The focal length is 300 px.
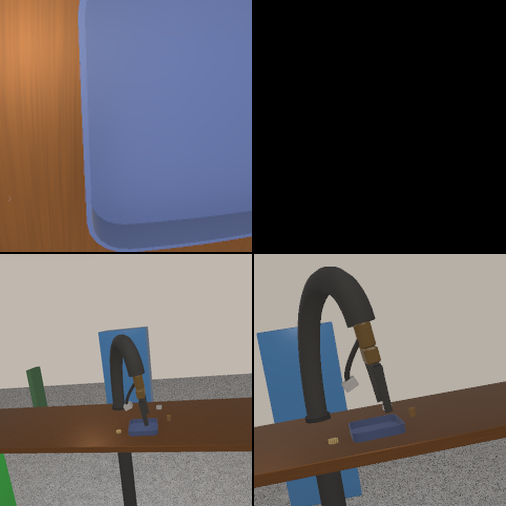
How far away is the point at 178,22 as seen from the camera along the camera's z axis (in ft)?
0.43

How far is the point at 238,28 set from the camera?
137mm

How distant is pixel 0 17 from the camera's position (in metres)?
0.12

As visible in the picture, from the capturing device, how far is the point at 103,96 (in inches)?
5.52

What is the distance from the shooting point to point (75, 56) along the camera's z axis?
13.4cm

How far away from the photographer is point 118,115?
14.5cm

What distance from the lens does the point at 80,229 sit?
0.17 meters

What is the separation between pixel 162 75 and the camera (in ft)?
0.46

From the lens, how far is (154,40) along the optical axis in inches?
5.27
